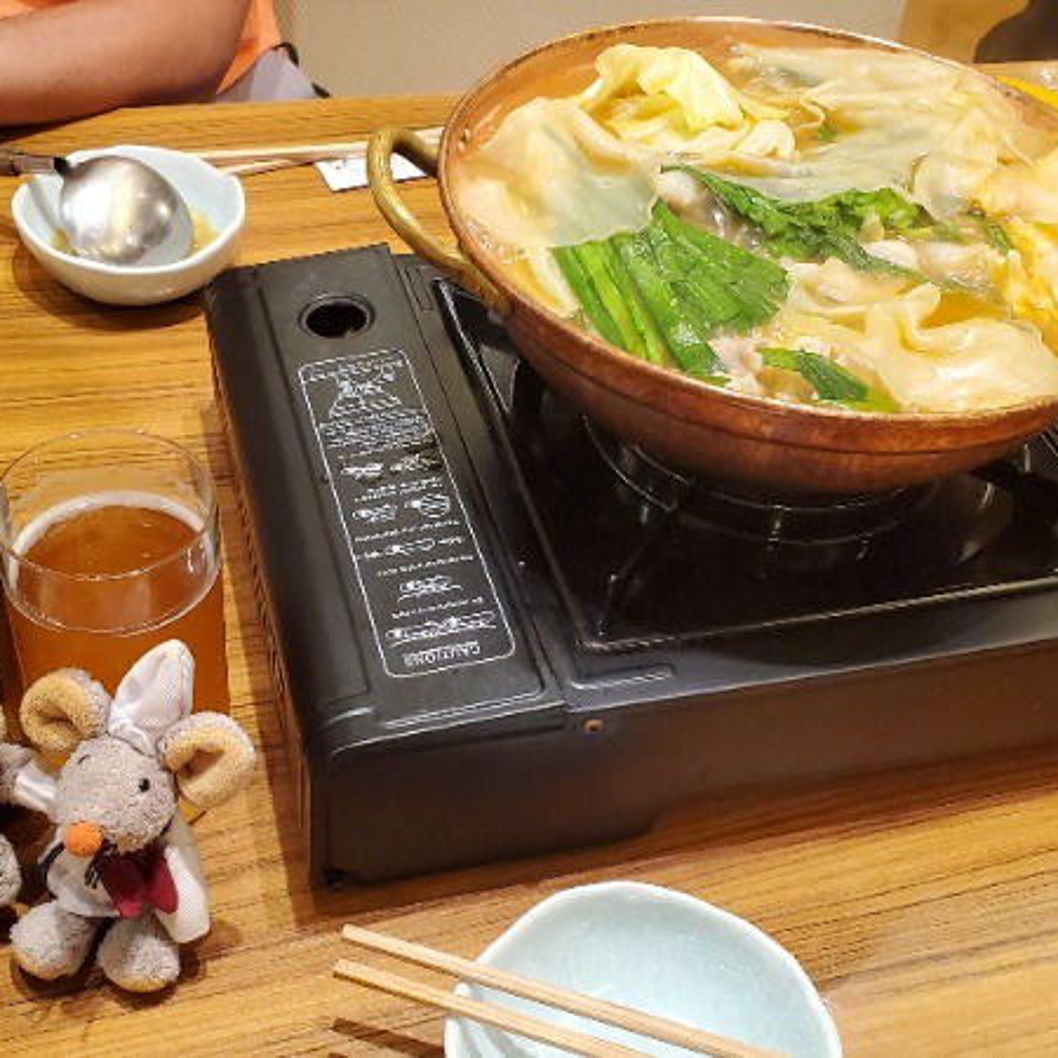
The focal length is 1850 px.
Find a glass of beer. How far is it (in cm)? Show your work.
Location: (111, 558)
Endpoints: (48, 440), (198, 708)
Size in pixels = √((198 − 48)² + (708 − 440)²) = 307 px
True size ≈ 10.0 cm
Distance = focal length × true size / size in pixels = 1850 × 10.0 / 307 = 60.3 cm
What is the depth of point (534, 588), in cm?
60.0
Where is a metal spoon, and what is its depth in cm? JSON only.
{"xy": [81, 208], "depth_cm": 82.8}
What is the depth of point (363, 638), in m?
0.578
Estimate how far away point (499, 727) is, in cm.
55.9
